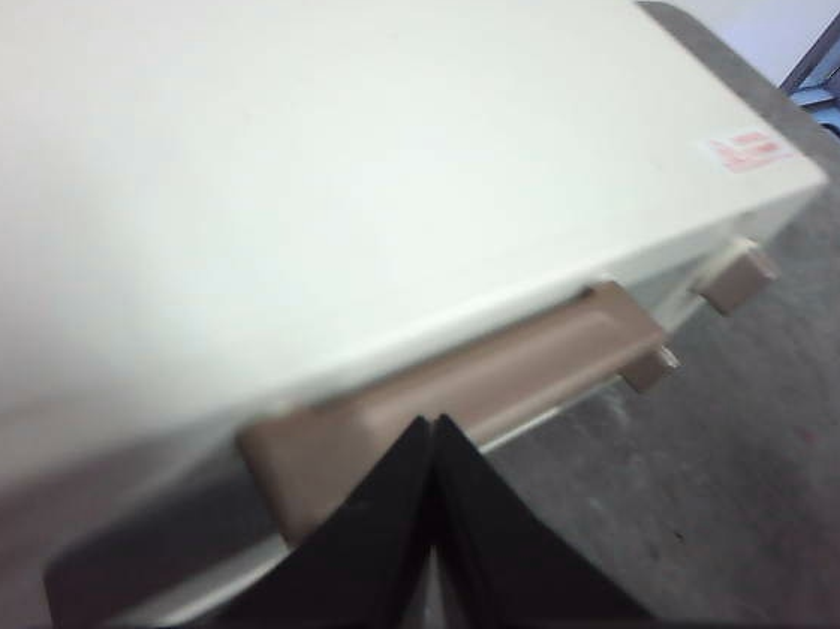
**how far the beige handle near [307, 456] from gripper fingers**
The gap from the gripper tips to the beige handle near [307, 456] is around 1.7 in.

